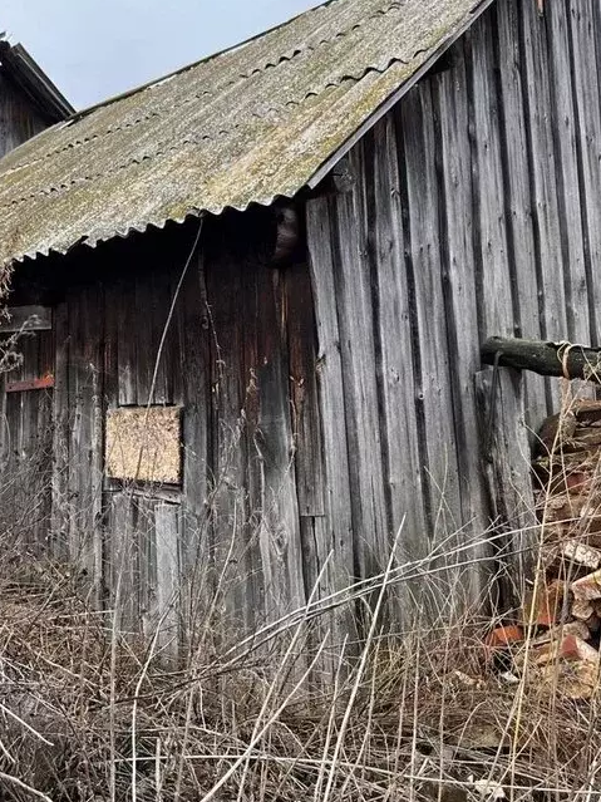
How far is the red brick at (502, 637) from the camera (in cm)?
411.3
